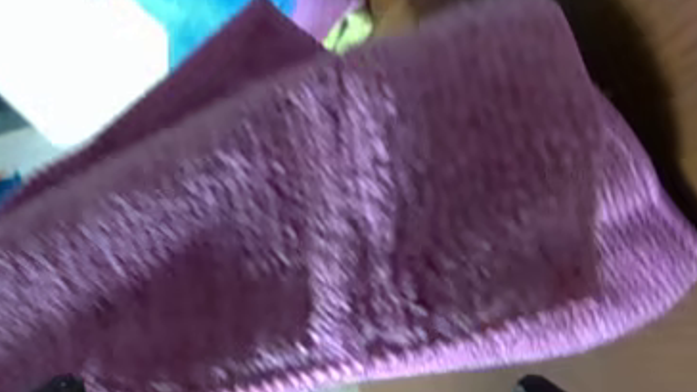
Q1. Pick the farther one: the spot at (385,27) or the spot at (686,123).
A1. the spot at (385,27)

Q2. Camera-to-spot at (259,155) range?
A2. 5.1 inches

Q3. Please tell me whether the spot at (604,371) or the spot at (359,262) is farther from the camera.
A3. the spot at (604,371)

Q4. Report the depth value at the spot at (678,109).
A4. 5.6 inches

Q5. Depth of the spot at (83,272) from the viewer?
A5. 5.2 inches

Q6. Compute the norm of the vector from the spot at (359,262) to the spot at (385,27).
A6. 7.6 inches

